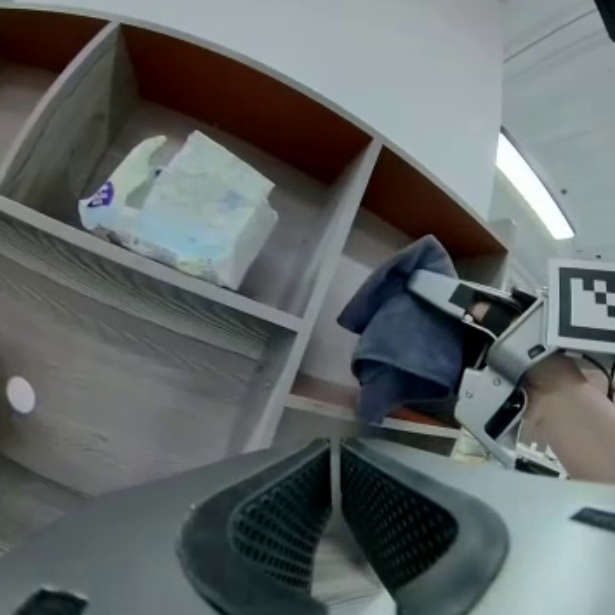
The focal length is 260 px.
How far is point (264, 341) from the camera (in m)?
0.325
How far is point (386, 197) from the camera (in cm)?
34.2
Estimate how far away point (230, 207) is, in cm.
18.0
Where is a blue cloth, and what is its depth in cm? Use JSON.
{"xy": [407, 358], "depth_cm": 21.5}
